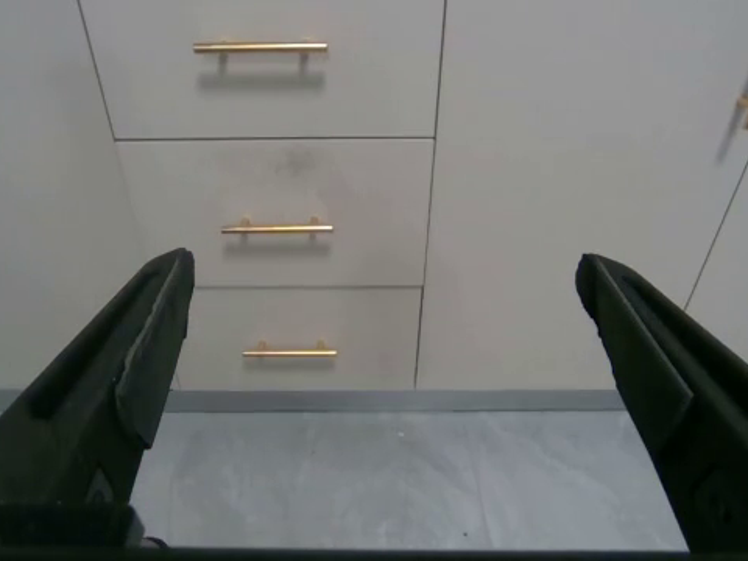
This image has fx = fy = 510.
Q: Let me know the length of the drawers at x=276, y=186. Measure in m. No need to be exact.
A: 0.40m
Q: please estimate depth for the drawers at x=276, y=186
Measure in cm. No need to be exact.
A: 67cm
